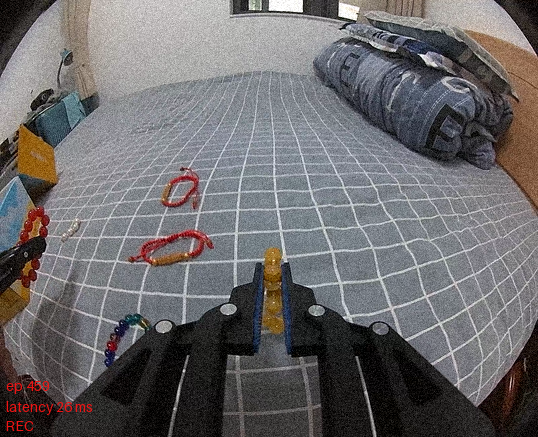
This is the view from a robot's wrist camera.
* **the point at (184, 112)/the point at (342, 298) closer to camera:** the point at (342, 298)
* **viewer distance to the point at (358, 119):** 59.9cm
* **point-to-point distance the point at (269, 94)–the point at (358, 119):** 37.3cm
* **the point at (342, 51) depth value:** 63.0cm
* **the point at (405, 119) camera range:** 40.2cm
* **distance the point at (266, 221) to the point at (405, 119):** 45.3cm
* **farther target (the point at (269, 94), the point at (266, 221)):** the point at (269, 94)
